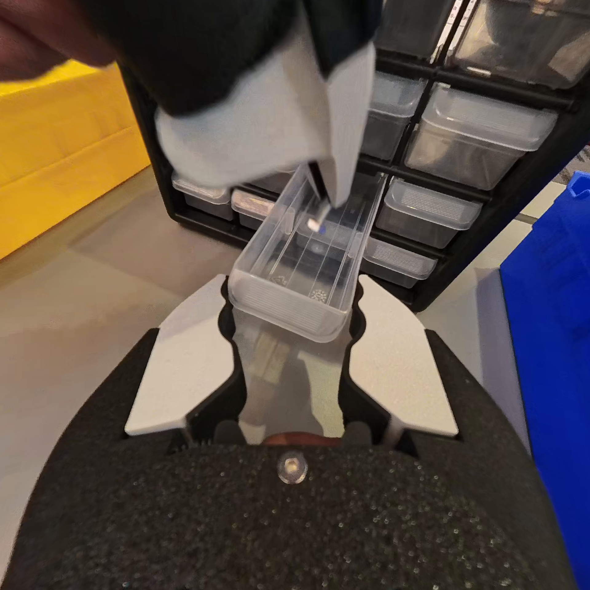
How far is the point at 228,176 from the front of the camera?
0.074 m

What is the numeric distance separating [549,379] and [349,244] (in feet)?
0.565

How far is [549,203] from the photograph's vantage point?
0.392 meters

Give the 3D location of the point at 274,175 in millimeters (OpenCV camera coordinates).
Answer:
(-16, -92, 190)

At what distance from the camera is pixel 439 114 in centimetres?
12.0

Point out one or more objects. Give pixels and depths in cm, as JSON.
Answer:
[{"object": "yellow bin", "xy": [64, 153], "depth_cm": 22.1}, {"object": "small metal screw", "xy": [314, 223], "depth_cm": 14.3}, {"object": "black cabinet", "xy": [460, 253], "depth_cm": 16.5}, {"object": "blue bin", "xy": [549, 383], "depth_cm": 17.2}, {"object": "pale table", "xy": [80, 319], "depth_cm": 18.8}]

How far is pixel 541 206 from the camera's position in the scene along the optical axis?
0.381 metres

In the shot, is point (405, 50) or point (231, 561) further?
point (405, 50)

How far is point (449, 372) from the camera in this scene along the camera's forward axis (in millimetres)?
74

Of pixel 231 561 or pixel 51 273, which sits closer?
pixel 231 561

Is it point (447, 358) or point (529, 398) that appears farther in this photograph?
point (529, 398)

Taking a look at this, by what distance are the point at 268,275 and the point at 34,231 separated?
23.9 centimetres

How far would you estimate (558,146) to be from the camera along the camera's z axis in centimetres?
11.1

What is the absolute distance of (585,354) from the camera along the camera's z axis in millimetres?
154

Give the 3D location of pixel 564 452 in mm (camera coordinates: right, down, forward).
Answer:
(161, 94, 148)

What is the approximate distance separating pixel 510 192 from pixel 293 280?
0.413 feet

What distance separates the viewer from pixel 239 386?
0.074 metres

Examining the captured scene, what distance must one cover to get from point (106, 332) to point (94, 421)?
15.6 centimetres
